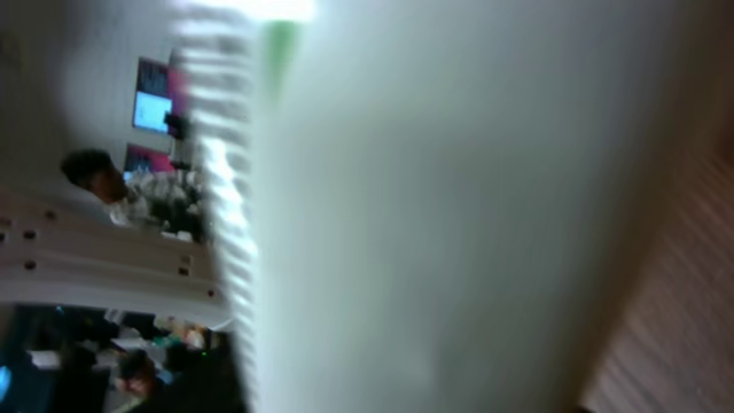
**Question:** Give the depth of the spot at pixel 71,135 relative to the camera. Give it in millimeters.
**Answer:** about 3337 millimeters

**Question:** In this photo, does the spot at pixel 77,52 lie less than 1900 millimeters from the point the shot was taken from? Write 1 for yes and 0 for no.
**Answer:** 0

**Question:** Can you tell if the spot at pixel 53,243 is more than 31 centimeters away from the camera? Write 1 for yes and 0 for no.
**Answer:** 0

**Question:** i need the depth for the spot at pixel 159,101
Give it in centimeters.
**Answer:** about 262.3 centimeters

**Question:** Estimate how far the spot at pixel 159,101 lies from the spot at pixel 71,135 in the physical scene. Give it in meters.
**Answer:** about 1.401 meters

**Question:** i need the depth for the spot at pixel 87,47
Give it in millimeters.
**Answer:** about 3163 millimeters

